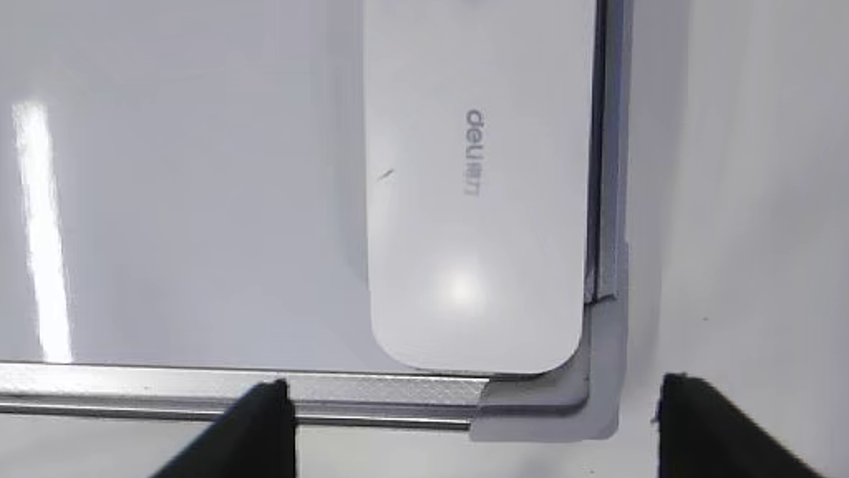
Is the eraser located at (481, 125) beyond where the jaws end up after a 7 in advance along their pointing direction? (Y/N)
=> N
